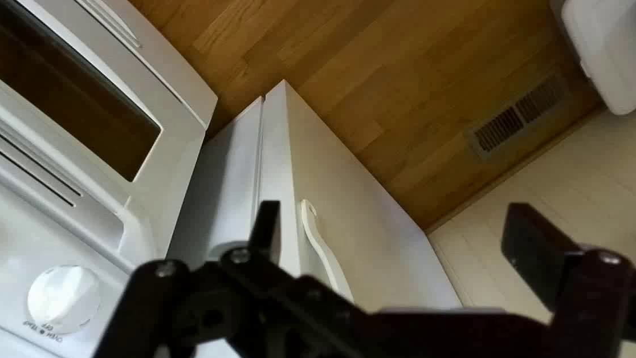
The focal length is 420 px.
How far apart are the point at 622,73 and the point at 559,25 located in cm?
21.3

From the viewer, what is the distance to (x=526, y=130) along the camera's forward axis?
1388mm

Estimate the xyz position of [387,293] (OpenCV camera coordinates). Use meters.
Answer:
(0.116, 0.192, 0.708)

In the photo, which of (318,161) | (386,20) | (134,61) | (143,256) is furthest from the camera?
(386,20)

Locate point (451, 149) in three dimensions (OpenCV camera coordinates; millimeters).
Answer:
(440, -98, 1391)

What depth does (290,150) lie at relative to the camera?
762mm

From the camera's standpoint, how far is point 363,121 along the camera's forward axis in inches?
51.04

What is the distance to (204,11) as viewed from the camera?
1088mm

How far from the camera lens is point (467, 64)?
124.7 cm

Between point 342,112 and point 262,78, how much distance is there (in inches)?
10.35

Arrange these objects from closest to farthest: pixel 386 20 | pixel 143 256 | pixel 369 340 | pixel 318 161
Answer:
pixel 369 340 < pixel 143 256 < pixel 318 161 < pixel 386 20

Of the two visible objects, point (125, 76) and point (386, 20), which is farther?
point (386, 20)

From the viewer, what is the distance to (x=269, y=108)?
1052mm

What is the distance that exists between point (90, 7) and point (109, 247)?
0.53 metres

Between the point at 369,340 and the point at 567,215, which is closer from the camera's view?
the point at 369,340

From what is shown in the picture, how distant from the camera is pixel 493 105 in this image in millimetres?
1328

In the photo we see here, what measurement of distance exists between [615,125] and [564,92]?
7.40 inches

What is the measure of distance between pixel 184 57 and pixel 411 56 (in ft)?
2.10

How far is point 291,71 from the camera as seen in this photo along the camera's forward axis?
1.19m

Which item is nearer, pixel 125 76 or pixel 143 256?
pixel 143 256

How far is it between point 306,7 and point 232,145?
1.398ft

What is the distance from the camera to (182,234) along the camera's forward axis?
0.83 meters

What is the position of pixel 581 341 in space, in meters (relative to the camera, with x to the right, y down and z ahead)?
(0.048, 0.030, 0.078)
